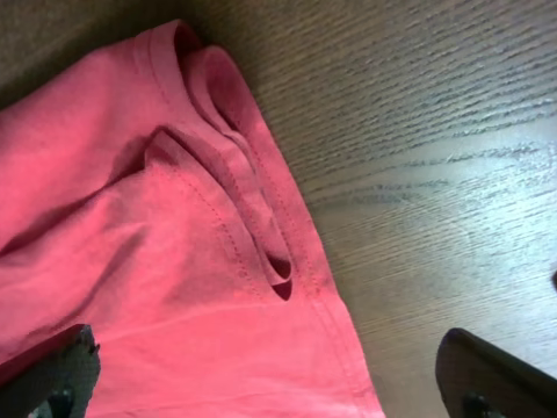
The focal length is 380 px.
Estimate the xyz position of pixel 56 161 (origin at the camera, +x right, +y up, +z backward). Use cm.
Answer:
(-8.6, 1.8, -14.3)

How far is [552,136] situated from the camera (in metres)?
0.147

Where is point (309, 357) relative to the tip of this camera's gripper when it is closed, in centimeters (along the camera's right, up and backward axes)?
(2.1, -5.0, -12.2)

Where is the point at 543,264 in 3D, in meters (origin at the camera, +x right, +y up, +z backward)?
(0.126, -0.026, -0.181)

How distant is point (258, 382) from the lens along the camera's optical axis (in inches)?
9.02

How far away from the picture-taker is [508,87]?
0.450 feet

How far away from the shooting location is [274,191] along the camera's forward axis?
15.6 cm

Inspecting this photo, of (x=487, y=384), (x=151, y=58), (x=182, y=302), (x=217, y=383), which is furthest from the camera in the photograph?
(x=217, y=383)

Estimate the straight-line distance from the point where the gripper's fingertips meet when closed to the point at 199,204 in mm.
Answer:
73

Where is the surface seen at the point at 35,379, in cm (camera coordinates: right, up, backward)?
(-4.6, -3.2, -6.9)

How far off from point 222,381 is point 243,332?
0.048m

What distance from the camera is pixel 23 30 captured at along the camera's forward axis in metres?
0.128

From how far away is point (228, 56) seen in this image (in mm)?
129

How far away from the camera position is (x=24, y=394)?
0.066m

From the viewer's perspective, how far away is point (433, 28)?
12.6 centimetres

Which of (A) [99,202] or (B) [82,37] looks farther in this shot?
(A) [99,202]

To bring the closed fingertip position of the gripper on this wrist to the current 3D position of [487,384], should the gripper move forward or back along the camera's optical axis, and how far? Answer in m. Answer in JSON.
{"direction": "back", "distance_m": 0.019}

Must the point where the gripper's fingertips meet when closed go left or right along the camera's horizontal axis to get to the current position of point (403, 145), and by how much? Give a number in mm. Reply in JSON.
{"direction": "right", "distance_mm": 52}

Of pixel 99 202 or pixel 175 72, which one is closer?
pixel 175 72

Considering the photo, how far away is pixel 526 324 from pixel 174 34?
8.68 inches

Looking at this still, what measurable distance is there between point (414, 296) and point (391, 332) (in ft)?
0.095

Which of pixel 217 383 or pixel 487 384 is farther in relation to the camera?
pixel 217 383

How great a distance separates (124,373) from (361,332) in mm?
142

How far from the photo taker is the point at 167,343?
20.7 centimetres

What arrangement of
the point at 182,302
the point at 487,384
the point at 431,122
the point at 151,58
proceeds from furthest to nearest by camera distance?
the point at 182,302, the point at 431,122, the point at 151,58, the point at 487,384

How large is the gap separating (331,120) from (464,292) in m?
0.116
